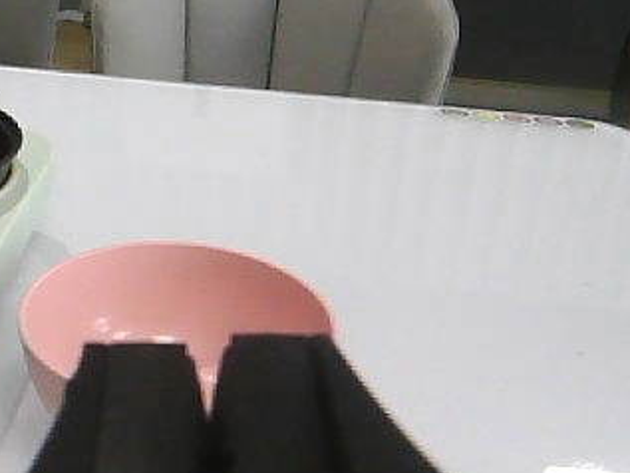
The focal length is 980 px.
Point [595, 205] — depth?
Roughly 0.746m from the viewpoint.
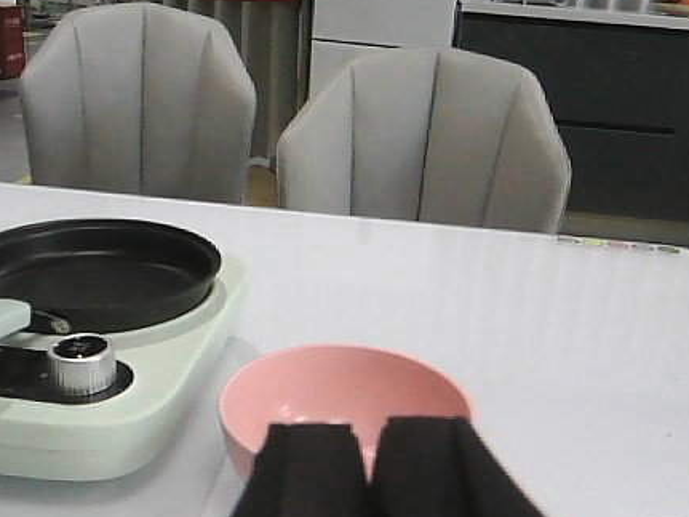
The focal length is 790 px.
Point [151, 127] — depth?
Roughly 1.792m from the viewpoint.
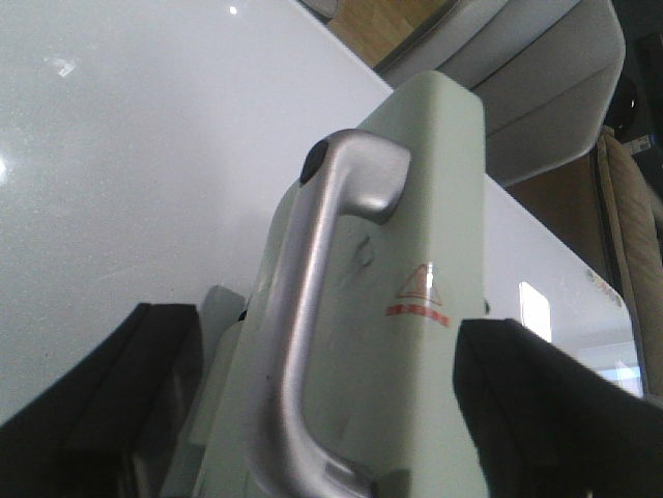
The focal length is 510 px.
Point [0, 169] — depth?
Roughly 0.312m from the viewpoint.
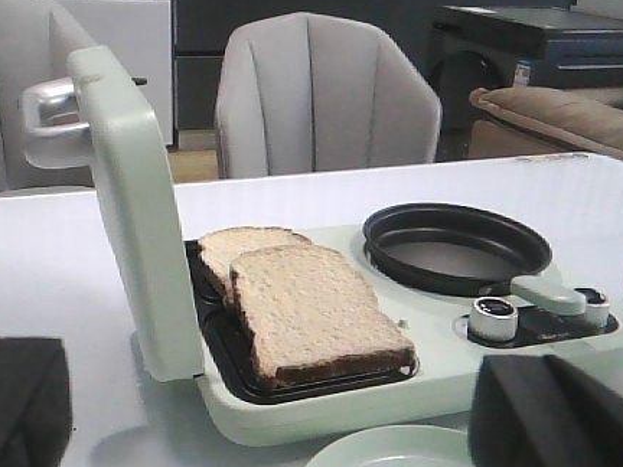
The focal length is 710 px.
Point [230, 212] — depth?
Roughly 0.870m from the viewpoint.
